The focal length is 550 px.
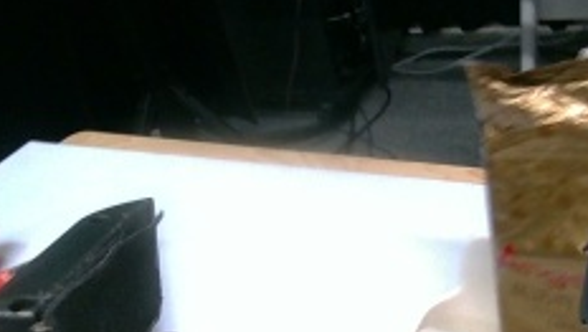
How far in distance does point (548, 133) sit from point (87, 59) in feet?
5.304

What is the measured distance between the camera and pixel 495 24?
216.2 cm

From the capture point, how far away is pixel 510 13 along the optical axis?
211.4cm

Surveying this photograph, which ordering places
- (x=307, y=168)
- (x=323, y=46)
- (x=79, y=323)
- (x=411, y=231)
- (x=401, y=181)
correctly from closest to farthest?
(x=79, y=323), (x=411, y=231), (x=401, y=181), (x=307, y=168), (x=323, y=46)

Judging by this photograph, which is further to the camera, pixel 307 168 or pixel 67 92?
pixel 67 92

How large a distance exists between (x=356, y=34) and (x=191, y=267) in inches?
62.83

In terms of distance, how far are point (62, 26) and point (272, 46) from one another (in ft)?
1.900

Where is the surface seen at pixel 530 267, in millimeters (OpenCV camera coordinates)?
(99, 42, 225)

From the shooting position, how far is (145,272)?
89mm

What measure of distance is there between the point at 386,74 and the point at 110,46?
86.3 centimetres

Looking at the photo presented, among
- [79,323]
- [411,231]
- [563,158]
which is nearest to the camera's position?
[79,323]

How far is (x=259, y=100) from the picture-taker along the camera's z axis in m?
1.756

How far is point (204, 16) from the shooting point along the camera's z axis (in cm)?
160.2

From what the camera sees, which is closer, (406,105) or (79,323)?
(79,323)

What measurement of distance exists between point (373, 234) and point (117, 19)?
1379mm

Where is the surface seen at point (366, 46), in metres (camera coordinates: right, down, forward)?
(0.253, -0.412, 1.944)

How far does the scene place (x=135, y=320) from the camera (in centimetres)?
8.6

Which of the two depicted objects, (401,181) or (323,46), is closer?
(401,181)

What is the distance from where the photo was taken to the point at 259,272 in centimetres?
41.8

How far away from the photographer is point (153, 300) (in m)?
0.092

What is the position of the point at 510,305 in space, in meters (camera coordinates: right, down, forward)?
(0.099, 0.063, 0.243)

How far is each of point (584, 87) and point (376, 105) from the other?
176.0 cm

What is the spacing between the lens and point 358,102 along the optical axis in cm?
196.0
